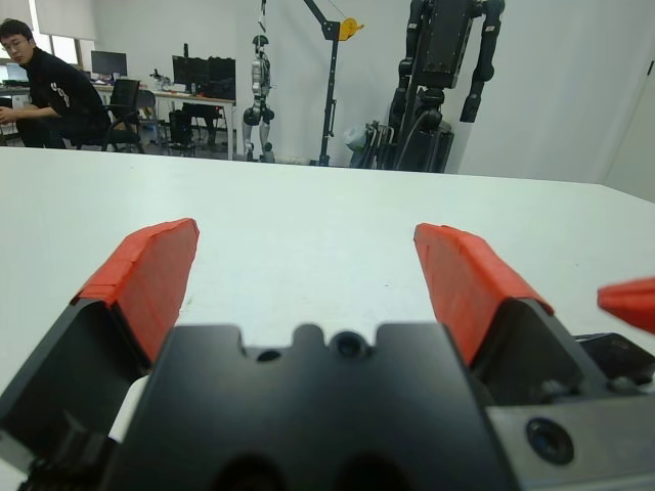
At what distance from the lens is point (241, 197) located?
0.385 meters

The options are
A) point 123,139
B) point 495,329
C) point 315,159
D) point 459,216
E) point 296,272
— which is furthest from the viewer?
point 315,159

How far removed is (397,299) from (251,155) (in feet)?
9.646

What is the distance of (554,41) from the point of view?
77.29 inches

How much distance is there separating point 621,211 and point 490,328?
0.652 m

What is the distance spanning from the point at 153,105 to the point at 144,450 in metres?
3.757

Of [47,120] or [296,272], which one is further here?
[47,120]

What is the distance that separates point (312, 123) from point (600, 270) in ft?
10.210

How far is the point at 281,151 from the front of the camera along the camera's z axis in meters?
3.255

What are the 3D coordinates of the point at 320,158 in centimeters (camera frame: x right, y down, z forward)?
(11.5, -100.5, 308.0)

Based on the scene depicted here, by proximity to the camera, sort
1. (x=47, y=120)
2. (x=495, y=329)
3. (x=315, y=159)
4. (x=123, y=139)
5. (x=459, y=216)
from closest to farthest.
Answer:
(x=495, y=329), (x=459, y=216), (x=47, y=120), (x=123, y=139), (x=315, y=159)

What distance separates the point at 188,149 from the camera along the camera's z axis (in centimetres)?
327.4

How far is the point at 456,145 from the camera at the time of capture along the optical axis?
221.5 centimetres

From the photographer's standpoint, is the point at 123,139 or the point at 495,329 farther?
the point at 123,139

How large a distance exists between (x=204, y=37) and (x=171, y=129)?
42.21 inches

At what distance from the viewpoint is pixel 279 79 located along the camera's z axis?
2938 millimetres

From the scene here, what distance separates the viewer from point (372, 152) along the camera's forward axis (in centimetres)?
281.8

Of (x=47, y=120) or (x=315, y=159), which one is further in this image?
(x=315, y=159)

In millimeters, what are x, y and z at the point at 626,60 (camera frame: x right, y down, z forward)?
(2148, -1337, 1955)

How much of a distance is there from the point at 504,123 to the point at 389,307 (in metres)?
2.630

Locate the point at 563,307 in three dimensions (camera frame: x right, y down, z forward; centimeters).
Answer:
(20.4, 4.0, 24.5)

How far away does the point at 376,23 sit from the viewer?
2694mm

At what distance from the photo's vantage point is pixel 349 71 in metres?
2.879
